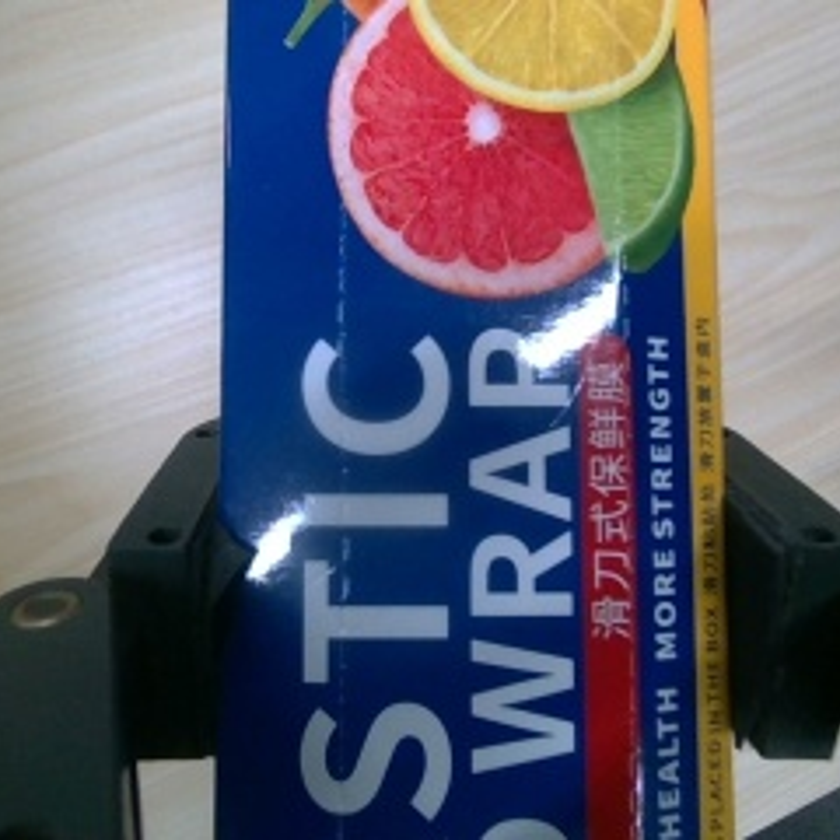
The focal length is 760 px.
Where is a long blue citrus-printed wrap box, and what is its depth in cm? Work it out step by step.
Location: (474, 481)
Edge pixels: (225, 420), (719, 420)
Size in the image = 719 − 225 = 494 px
True size ≈ 5.2 cm
Distance from the camera = focal length × true size ÷ size in the image = 760 × 5.2 ÷ 494 = 8.0 cm
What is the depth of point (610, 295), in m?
0.08
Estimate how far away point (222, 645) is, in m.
0.08
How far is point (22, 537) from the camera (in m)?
0.28
